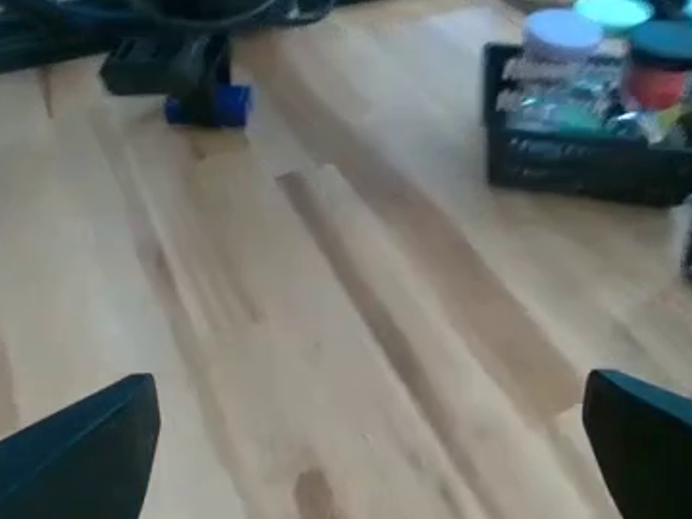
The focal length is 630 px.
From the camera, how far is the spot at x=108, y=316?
34.3 centimeters

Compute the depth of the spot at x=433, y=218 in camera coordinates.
40.8 centimeters

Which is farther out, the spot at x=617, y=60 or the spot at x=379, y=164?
The spot at x=379, y=164

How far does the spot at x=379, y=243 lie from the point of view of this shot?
39.1 centimeters

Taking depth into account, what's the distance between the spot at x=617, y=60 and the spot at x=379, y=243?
18.2 centimeters

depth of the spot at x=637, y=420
9.2 centimeters

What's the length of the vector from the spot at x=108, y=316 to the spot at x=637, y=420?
30.7 centimeters

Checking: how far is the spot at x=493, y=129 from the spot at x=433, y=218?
6.6 centimeters

